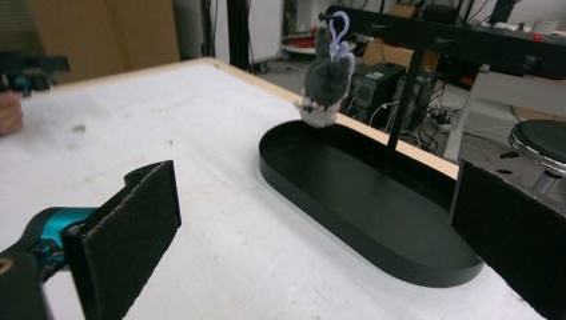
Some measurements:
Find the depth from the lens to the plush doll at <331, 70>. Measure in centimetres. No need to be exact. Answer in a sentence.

The depth of the plush doll at <331, 70> is 36 centimetres.

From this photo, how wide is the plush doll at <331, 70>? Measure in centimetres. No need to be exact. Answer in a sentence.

The width of the plush doll at <331, 70> is 6 centimetres.

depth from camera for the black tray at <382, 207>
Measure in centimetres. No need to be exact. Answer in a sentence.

The black tray at <382, 207> sits 34 centimetres from the camera.

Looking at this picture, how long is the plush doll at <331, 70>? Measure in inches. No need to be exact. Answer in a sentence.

Lengthwise, the plush doll at <331, 70> comes in at around 5 inches.

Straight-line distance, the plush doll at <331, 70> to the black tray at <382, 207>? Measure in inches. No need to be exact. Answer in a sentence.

The direct distance between the plush doll at <331, 70> and the black tray at <382, 207> works out to 7 inches.

